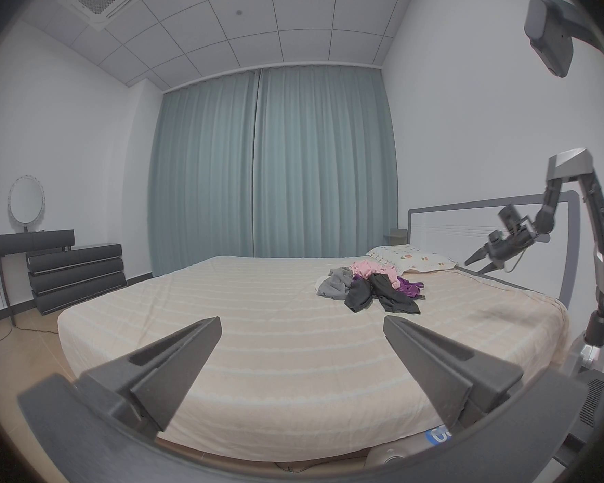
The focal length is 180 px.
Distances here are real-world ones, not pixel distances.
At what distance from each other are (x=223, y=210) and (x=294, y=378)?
2006 millimetres

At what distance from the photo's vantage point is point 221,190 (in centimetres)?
196.3

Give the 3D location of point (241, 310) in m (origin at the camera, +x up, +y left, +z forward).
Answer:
(-0.262, 0.227, 0.627)

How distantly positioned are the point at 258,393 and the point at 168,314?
1.561 feet

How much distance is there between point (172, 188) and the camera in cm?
198.4

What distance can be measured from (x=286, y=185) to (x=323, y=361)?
181.7 cm

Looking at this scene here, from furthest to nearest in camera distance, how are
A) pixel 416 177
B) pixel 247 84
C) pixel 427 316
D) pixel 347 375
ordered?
pixel 247 84, pixel 416 177, pixel 427 316, pixel 347 375

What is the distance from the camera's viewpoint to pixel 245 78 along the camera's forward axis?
179.7 centimetres

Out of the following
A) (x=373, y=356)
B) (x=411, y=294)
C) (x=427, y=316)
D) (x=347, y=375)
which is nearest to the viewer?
(x=347, y=375)

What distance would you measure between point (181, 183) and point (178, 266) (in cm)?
110.5

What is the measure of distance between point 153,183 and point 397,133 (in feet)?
10.717

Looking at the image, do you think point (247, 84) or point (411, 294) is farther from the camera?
point (247, 84)

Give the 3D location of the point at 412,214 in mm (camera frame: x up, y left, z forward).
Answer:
(254, -1075, 1539)

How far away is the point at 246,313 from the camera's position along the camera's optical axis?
603 millimetres

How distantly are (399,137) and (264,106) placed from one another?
1.674 m

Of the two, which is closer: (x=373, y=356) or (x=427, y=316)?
(x=373, y=356)

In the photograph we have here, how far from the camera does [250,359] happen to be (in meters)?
0.381

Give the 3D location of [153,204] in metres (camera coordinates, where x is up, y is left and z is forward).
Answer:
(0.504, 2.099, 2.017)

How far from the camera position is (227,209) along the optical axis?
198.3cm

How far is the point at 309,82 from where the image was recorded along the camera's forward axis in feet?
5.838

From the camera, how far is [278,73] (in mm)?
1775

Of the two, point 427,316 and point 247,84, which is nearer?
point 427,316

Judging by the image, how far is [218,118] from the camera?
1.867 meters
